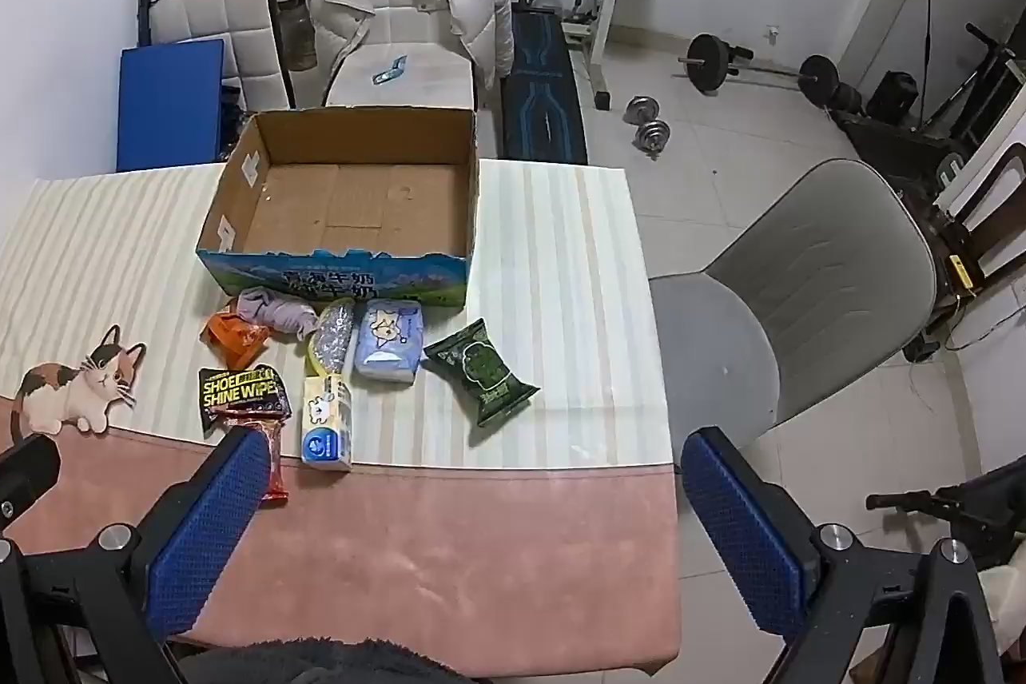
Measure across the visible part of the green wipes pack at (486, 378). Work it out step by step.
True size: about 11.2 cm
Edges: (453, 334), (510, 410)
Apparent size = sqrt((510 - 453)^2 + (410 - 334)^2) = 95 px
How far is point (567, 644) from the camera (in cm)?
42.0
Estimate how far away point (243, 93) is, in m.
1.179
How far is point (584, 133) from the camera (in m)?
1.830
